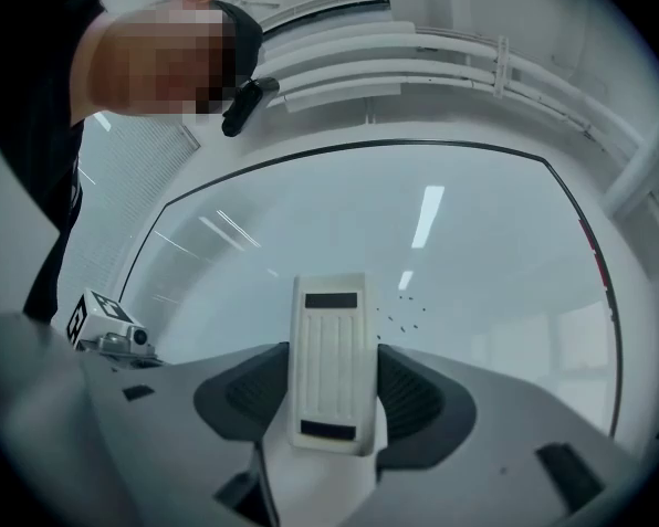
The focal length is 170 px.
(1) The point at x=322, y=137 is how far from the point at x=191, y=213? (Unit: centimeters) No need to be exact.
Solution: The estimated distance from the point at x=322, y=137 to the point at x=191, y=213 is 105 cm.
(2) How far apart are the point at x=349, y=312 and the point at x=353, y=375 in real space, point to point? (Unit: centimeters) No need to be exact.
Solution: A straight line from the point at x=349, y=312 to the point at x=353, y=375 would be 3 cm long.
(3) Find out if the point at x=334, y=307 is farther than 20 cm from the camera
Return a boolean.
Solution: false
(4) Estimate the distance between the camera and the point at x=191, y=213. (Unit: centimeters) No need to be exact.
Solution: The camera depth at the point at x=191, y=213 is 36 cm.
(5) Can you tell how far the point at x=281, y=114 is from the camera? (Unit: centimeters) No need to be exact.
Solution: Looking through the camera, the point at x=281, y=114 is about 115 cm away.
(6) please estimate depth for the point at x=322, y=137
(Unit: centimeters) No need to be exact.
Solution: In this image, the depth of the point at x=322, y=137 is roughly 101 cm.
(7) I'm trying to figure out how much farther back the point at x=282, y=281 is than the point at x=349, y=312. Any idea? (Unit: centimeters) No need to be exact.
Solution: Compared with the point at x=349, y=312, the point at x=282, y=281 is farther from the lens by 10 cm.
